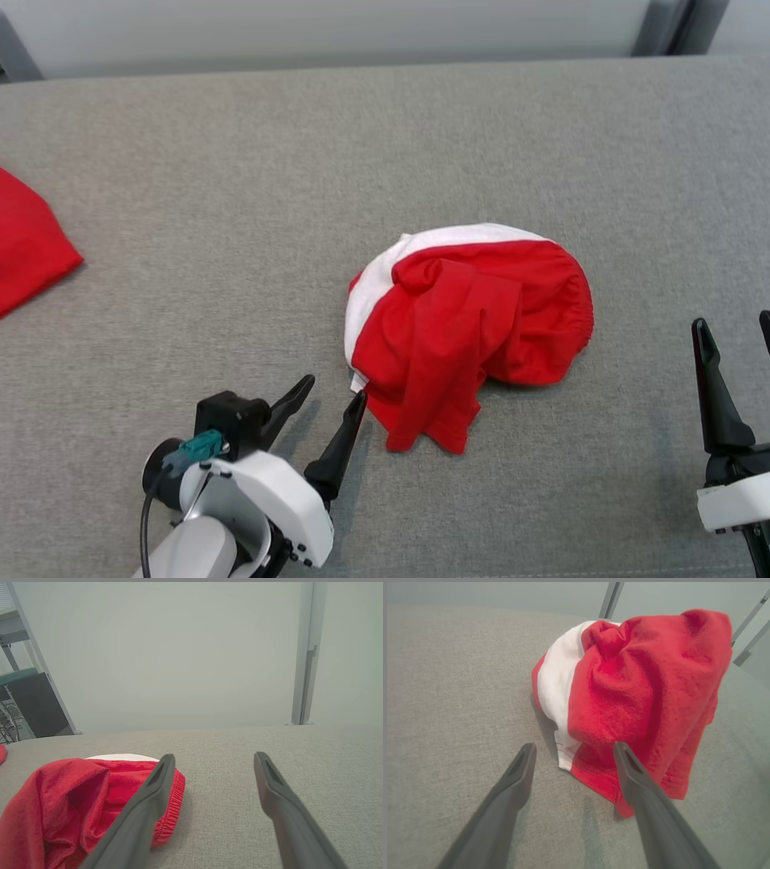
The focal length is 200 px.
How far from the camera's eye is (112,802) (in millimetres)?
203

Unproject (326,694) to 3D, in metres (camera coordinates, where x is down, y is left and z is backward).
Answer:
(-0.113, -0.479, -0.655)

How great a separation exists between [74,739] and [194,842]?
1.549ft

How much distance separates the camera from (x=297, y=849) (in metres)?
0.05

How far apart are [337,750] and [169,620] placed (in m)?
0.63

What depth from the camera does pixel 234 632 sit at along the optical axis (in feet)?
2.15

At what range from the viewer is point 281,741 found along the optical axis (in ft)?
1.22

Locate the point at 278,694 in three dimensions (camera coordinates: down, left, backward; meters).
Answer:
(-0.114, -0.317, -0.692)

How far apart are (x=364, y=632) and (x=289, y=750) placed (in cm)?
54.4

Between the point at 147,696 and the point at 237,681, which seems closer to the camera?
the point at 237,681

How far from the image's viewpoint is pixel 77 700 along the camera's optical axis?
35.47 inches

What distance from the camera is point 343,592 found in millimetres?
548

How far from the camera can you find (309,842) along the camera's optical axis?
0.178 feet

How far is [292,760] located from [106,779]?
27.3 centimetres

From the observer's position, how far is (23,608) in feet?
2.52

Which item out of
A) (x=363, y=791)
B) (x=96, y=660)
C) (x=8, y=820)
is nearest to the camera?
(x=8, y=820)

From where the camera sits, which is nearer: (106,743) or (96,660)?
(106,743)

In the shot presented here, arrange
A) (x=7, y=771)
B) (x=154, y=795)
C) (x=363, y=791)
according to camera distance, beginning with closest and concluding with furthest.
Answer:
(x=154, y=795) → (x=363, y=791) → (x=7, y=771)

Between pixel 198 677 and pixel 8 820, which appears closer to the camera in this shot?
pixel 8 820

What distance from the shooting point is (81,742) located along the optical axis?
51.8 centimetres

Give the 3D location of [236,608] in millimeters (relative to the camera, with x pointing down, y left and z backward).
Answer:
(-367, -141, -632)

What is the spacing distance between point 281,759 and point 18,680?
5.006 feet

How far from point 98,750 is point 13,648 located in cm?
155.5
